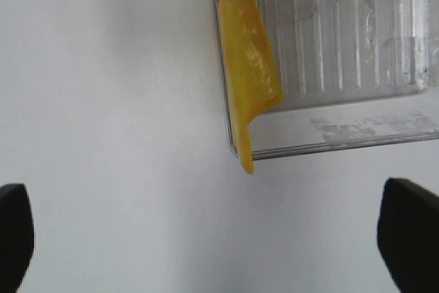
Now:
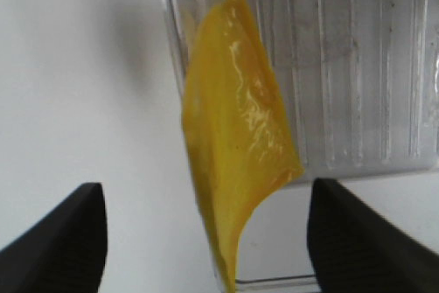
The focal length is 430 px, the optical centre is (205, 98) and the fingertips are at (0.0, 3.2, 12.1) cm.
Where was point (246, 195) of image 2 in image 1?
[248, 105]
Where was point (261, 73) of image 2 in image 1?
[257, 27]
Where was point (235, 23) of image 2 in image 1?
out of view
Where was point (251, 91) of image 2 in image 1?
[250, 38]
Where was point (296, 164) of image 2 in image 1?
[280, 92]
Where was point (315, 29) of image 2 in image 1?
[290, 0]
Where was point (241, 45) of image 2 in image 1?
[244, 8]
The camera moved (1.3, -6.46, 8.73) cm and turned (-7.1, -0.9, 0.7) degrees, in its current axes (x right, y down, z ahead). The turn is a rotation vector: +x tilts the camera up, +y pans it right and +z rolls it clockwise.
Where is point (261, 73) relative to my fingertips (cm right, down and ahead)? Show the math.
Same point in image 1: (257, 27)
Lens distortion: small
Without the rotation = (257, 27) rotated by (7.1, 0.9, -0.7) degrees = (264, -30)
Parallax in y = -30 − 73 = -103 px
Pixels from centre = -30 − 98 = -128 px
Depth = (focal length × move down − pixels from centre × move ahead) ÷ parallax = (430 × (-6.46) − (-128) × 8.73) ÷ (-103) = (-2777.8 − (-1117.44)) ÷ (-103) = -1660.36 ÷ (-103) = 16.1 cm
Right of the camera = (x − centre x) × depth ÷ focal length = (261 − 205) × 16.1 ÷ 430 = 2.1 cm
Down from the camera = (y − centre y) × depth ÷ focal length = (73 − 98) × 16.1 ÷ 430 = -0.9 cm
Offset = (right, down, depth) − fingertips = (2.1, -0.9, 16.1) − (0.0, 3.2, 12.1) = (2.1, -4.1, 4.0) cm
Would closing now pinch that exact spot? no
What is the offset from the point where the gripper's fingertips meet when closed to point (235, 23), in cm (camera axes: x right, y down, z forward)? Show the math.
Same point in image 1: out of view, so can't triangulate
Depth ≈ 14.9 cm
Right of the camera = (x − centre x) × depth ÷ focal length = (235 − 205) × 14.9 ÷ 430 = 1.0 cm
Down from the camera = (y − centre y) × depth ÷ focal length = (23 − 98) × 14.9 ÷ 430 = -2.6 cm
Offset = (right, down, depth) − fingertips = (1.0, -2.6, 14.9) − (0.0, 3.2, 12.1) = (1.0, -5.8, 2.8) cm
Would closing now pinch that exact spot? no
